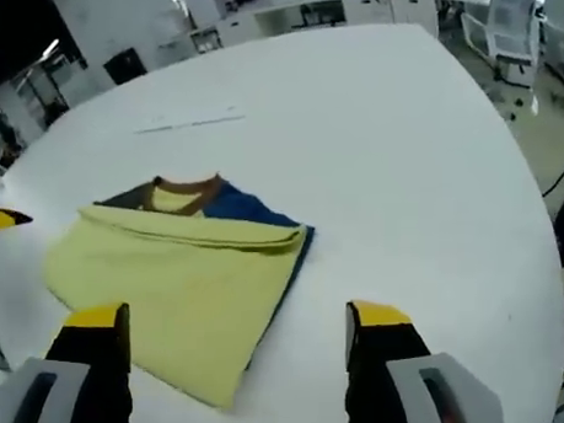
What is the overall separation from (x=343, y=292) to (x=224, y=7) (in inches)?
107.46

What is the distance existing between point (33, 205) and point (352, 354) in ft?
2.645

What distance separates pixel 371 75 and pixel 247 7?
2.336 m

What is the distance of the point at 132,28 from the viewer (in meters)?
2.159

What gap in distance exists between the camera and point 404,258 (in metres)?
0.206

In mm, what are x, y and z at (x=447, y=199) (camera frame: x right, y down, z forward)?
(172, -8, 229)

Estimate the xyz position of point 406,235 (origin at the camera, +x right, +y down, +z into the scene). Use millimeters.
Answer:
(114, 23, 220)

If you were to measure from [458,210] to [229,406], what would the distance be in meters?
0.265

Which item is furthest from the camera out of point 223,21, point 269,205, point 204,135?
point 223,21

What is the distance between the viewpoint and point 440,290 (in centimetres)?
17.8

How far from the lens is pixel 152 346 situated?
19.8 cm

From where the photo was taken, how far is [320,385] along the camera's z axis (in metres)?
0.158

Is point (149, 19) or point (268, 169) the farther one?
point (149, 19)

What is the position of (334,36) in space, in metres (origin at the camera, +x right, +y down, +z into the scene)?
(0.187, -0.529, 0.663)

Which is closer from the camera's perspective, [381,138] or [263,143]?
[381,138]

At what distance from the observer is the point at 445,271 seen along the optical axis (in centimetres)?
18.7

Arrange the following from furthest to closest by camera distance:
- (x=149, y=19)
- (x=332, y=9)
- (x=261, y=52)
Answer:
(x=332, y=9) → (x=149, y=19) → (x=261, y=52)

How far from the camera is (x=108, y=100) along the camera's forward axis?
971mm

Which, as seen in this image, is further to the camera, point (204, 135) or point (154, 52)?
point (154, 52)

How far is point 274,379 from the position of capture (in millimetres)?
168

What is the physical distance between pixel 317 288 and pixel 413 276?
0.083 m

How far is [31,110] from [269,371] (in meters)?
6.066

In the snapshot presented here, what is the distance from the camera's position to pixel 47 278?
278 millimetres
